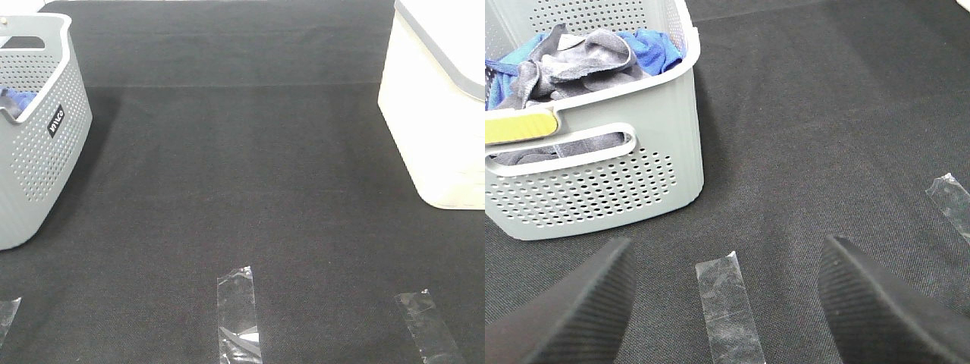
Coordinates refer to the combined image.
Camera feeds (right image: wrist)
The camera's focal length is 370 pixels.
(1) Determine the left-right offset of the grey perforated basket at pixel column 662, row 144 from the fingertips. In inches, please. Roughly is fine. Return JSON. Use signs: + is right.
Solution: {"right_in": -2}
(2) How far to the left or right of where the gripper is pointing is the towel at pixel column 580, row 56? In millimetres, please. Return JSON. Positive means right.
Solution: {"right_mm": -177}
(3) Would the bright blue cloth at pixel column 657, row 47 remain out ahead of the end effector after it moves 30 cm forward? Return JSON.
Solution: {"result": true}
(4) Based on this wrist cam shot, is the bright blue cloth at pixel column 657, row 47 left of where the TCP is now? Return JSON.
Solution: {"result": true}
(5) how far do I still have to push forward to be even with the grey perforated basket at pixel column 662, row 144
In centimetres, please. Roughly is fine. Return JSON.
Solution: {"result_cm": 23}
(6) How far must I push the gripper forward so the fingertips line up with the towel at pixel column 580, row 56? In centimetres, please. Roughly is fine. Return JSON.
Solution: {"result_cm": 39}
